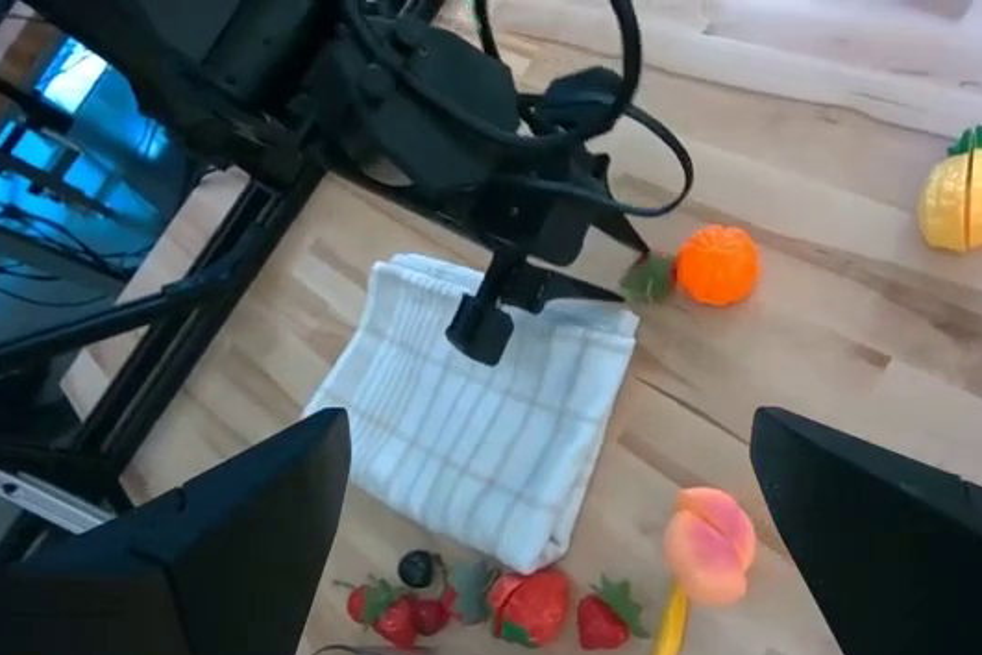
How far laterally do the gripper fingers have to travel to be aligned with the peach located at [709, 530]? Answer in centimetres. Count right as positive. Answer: +9.7
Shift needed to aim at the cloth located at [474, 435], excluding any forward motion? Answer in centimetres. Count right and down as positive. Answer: (-3.7, +16.0)
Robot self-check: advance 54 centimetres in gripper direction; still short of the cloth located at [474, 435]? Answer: No
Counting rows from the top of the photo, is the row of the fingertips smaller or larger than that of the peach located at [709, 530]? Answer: Smaller
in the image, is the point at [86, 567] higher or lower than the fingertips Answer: Lower
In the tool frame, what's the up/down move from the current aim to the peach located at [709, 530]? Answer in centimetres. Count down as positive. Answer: +16.1
